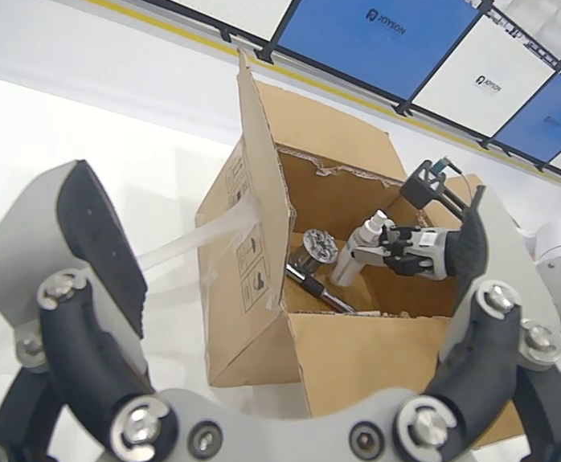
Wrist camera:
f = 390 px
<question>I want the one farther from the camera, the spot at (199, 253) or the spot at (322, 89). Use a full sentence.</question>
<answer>Given the spot at (199, 253) and the spot at (322, 89), the farther one from the lens is the spot at (322, 89).</answer>
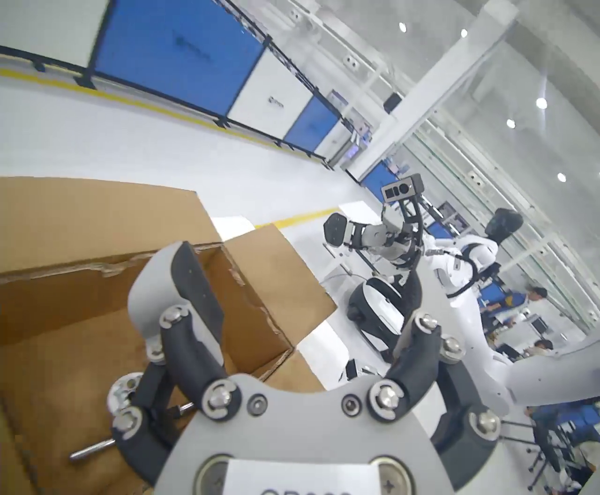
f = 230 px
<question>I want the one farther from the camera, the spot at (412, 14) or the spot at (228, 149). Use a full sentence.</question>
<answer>Given the spot at (412, 14) and the spot at (228, 149), the farther one from the lens is the spot at (412, 14).</answer>
